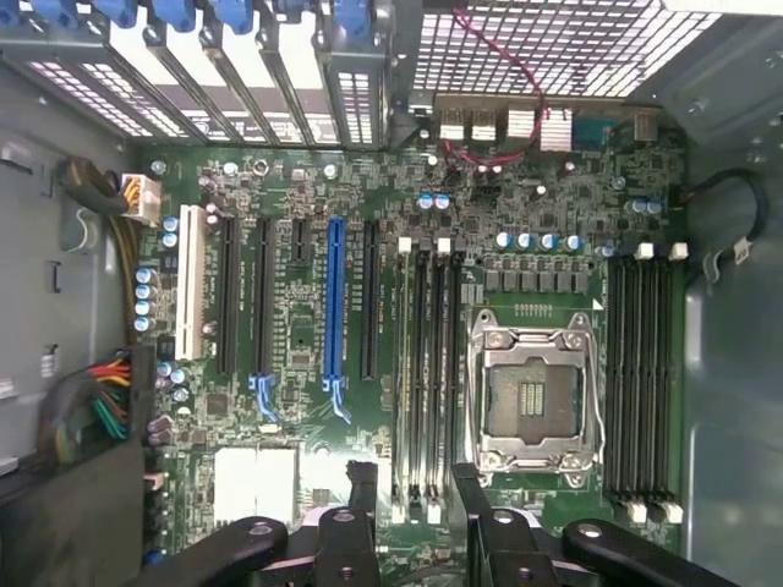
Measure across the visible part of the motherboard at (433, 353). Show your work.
Physical span: about 30.4 cm
Edge pixels: (159, 363), (680, 345)
Span in pixels = sqrt((680 - 159)^2 + (363 - 345)^2) = 521 px
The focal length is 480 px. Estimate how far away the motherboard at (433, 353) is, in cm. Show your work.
Depth = focal length * physical span / span in pixels = 480 * 30.4 / 521 = 28.0 cm
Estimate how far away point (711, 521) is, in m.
0.260
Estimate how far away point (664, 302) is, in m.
0.282
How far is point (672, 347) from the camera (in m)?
0.283
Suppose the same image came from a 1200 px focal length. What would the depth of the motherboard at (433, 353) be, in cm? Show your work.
Depth = focal length * physical span / span in pixels = 1200 * 30.4 / 521 = 70.0 cm
